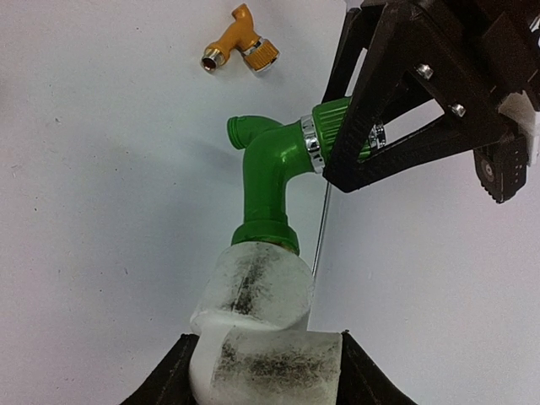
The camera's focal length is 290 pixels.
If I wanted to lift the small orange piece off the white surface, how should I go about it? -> Grip it gently around its middle and lift it straight up, so it doesn't slide or roll on the smooth surface.
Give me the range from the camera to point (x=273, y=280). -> Roughly 86 millimeters.
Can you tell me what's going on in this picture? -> A green pipe-like fitting is in the middle of the view, with a scuffed white gripper at its lower end and a black mechanical gripper around its ribbed collar. A smaller orange fitting of a similar shape lies on a pale surface near the top.
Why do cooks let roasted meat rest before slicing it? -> Resting lets the juices settle and thicken, so less of them run out when the meat is cut.
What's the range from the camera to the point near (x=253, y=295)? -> Roughly 80 millimeters.
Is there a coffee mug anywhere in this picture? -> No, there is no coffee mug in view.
